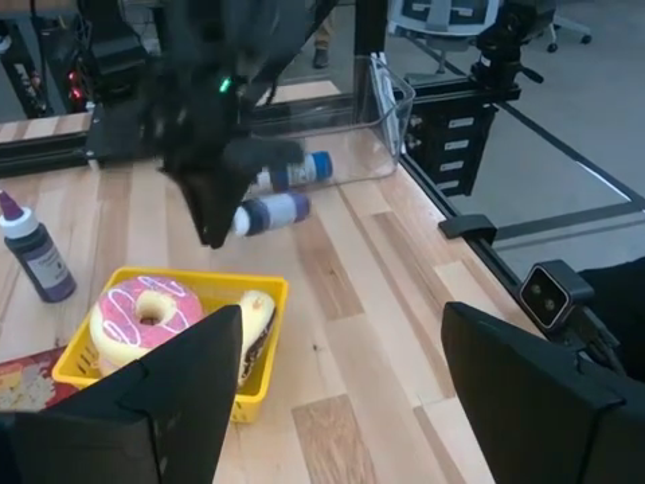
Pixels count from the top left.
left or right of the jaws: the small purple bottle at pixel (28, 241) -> Left.
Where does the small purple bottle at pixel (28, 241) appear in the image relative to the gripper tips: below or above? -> Above.
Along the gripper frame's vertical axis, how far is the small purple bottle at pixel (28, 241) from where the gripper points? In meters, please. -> Down 0.072 m.
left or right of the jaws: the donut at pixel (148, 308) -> Left.
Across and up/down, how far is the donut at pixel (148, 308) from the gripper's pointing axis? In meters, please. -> Left 0.136 m, down 0.107 m.
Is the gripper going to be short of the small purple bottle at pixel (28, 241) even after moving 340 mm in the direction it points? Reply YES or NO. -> NO.
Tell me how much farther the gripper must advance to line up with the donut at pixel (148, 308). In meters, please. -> 0.207 m.
